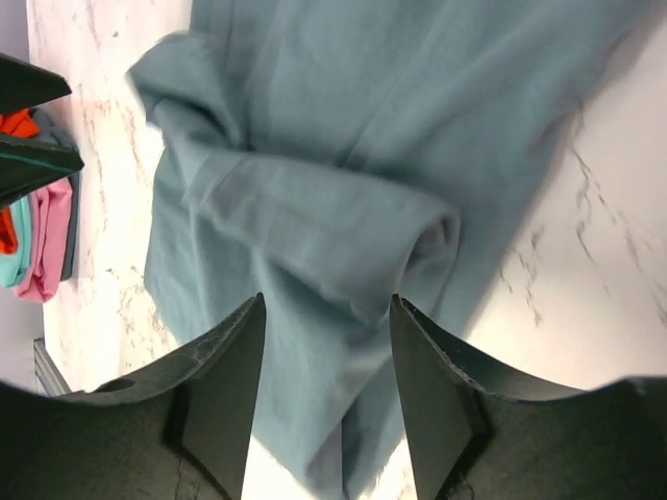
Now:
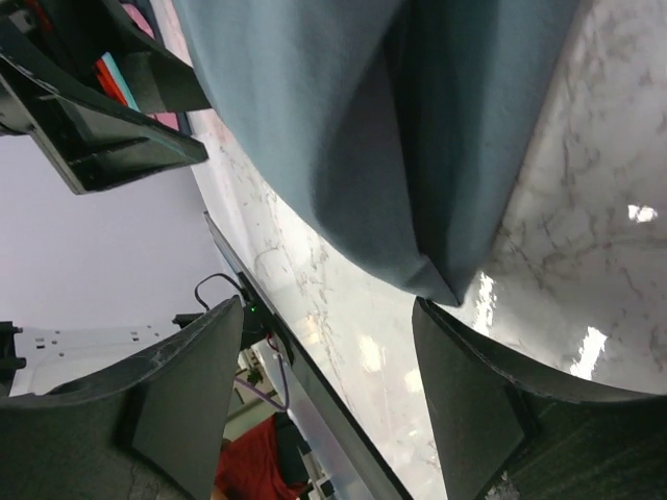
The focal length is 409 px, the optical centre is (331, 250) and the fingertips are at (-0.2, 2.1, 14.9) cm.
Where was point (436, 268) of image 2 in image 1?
[342, 487]
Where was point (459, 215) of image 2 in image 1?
[359, 463]
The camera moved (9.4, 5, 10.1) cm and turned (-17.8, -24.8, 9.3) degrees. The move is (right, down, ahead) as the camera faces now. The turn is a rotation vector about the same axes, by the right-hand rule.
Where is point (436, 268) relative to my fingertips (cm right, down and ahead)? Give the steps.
Match in image 1: (342, 487)
Lens distortion: small
With the camera's turn undone = (342, 487) rotated by (17.8, 24.8, -9.3) degrees = (551, 337)
Disparity in x = 551 - 436 = 115 px
Pixels from centre = 551 - 331 = 220 px
Depth = (focal length × move right - pixels from centre × move ahead) / disparity = (409 × 9.4 - 220 × 10.1) / 115 = (3844.6 - 2222) / 115 = 1622.6 / 115 = 14.1 cm
Right of the camera = (x - centre x) × depth / focal length = (436 - 331) × 14.1 / 409 = 3.6 cm
Down from the camera = (y - centre y) × depth / focal length = (268 - 250) × 14.1 / 409 = 0.6 cm
Offset = (right, down, depth) - fingertips = (3.6, 0.6, 14.1) - (-0.2, 2.1, 14.9) = (3.8, -1.5, -0.8) cm
Between the fingers? maybe
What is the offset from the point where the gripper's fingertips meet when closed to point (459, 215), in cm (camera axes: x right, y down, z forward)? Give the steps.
Match in image 1: (359, 463)
Lens distortion: small
With the camera's turn undone = (359, 463) rotated by (17.8, 24.8, -9.3) degrees = (569, 315)
Disparity in x = 569 - 459 = 110 px
Pixels from centre = 569 - 331 = 238 px
Depth = (focal length × move right - pixels from centre × move ahead) / disparity = (409 × 9.4 - 238 × 10.1) / 110 = (3844.6 - 2403.8) / 110 = 1440.8 / 110 = 13.1 cm
Right of the camera = (x - centre x) × depth / focal length = (459 - 331) × 13.1 / 409 = 4.1 cm
Down from the camera = (y - centre y) × depth / focal length = (215 - 250) × 13.1 / 409 = -1.1 cm
Offset = (right, down, depth) - fingertips = (4.1, -1.1, 13.1) - (-0.2, 2.1, 14.9) = (4.3, -3.2, -1.8) cm
Between the fingers? no
